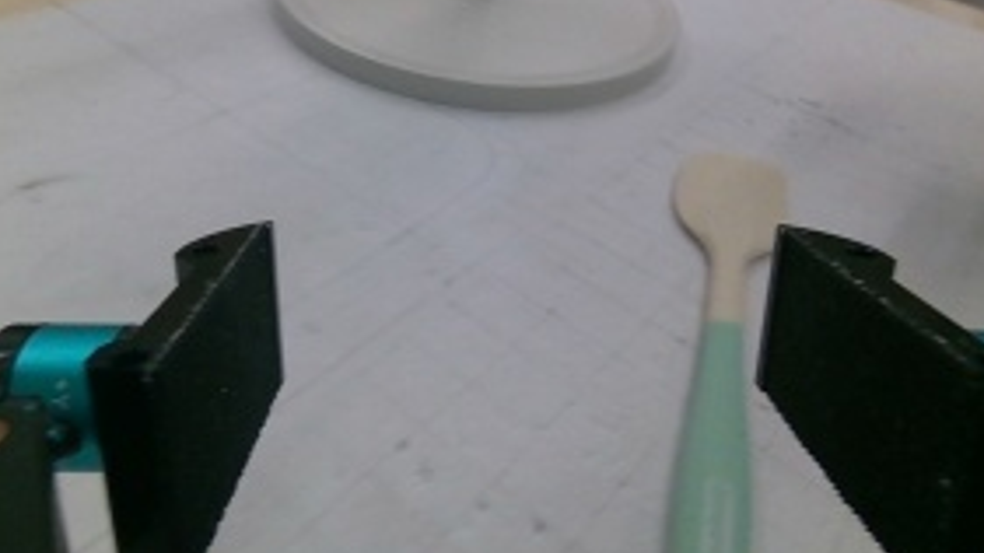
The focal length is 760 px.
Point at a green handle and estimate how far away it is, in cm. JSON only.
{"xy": [709, 526], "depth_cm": 18.3}
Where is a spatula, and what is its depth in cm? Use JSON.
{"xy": [730, 187], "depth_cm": 29.6}
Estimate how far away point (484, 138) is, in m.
0.305
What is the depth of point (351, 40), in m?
0.333
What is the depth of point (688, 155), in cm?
31.1
